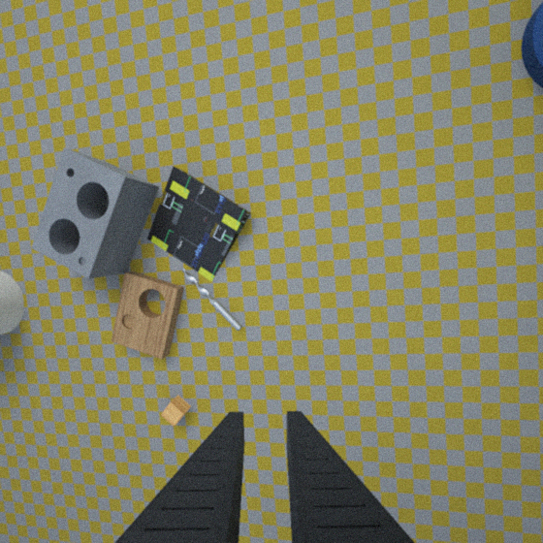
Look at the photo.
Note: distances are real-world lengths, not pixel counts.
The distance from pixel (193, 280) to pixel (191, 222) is 6.1 cm.
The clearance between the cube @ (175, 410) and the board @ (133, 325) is 4.6 cm.
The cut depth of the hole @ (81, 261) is 0.3 cm.
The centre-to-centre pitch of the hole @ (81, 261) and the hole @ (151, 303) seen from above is 6.5 cm.
